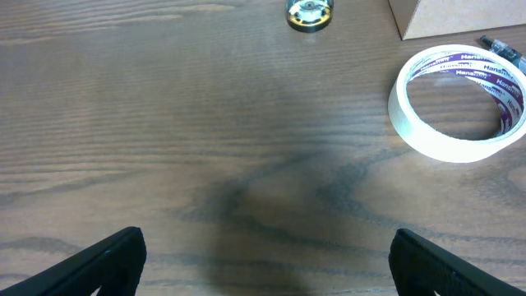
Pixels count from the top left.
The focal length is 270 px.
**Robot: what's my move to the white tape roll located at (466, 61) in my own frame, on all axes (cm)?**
15.9 centimeters to the right, 4.2 centimeters up and 14.7 centimeters forward.

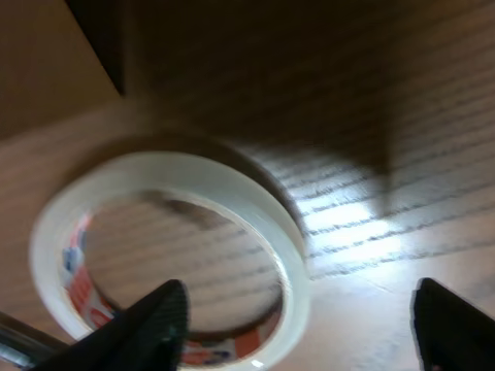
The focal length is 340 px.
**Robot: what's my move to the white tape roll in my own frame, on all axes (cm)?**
3.2 centimeters to the left, 2.9 centimeters up and 2.3 centimeters forward.

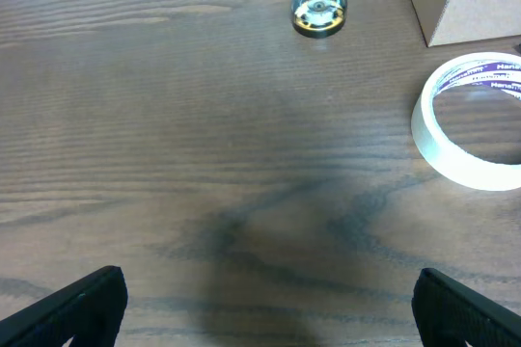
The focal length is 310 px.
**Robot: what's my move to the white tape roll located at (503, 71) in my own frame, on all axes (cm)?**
15.9 centimeters to the right, 4.2 centimeters up and 14.7 centimeters forward.

